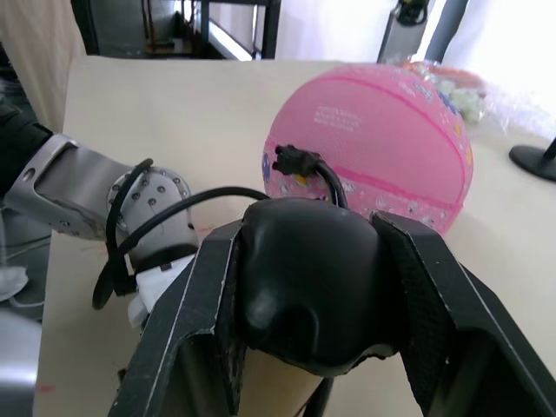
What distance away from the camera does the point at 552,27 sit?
2.351 ft

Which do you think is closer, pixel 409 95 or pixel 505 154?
pixel 409 95

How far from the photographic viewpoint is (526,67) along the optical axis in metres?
0.771

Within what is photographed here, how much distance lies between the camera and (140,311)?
0.195m

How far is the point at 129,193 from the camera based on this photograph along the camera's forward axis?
0.240 metres

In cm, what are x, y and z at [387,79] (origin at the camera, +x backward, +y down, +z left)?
(-24.9, -9.3, -8.2)

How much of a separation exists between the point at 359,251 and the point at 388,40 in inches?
33.42

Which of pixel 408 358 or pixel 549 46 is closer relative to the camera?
pixel 408 358

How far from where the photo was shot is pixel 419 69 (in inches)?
26.07

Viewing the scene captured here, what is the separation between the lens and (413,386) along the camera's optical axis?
69 mm

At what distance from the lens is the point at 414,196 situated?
233mm

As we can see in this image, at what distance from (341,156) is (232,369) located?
0.188 metres

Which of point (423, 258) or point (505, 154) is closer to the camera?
point (423, 258)

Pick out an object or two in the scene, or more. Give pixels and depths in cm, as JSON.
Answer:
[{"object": "black fitting", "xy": [292, 160], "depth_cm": 21.9}, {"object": "black T-handle", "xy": [307, 279], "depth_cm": 6.7}]

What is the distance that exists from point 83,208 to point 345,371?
0.229m

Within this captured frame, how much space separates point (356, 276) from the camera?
2.69 inches

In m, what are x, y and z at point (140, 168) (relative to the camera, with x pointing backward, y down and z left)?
(-0.248, -0.028, 0.100)

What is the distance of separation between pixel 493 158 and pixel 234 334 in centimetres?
60.1
